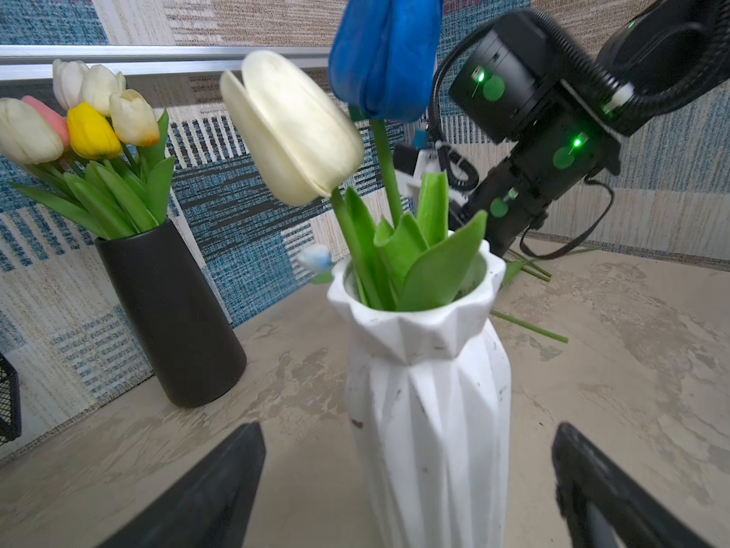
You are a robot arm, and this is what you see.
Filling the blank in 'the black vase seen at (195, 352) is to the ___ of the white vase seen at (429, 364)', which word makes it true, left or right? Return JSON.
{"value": "left"}
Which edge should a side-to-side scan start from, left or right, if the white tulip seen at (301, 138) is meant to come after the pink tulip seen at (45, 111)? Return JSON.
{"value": "left"}
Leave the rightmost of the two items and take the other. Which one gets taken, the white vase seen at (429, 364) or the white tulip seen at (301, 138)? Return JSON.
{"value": "the white tulip"}
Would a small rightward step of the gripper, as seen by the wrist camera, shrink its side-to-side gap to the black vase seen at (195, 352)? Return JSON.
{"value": "no"}
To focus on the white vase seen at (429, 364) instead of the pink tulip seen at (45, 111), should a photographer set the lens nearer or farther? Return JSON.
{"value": "nearer"}
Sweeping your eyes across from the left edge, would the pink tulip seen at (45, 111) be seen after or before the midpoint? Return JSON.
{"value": "before"}
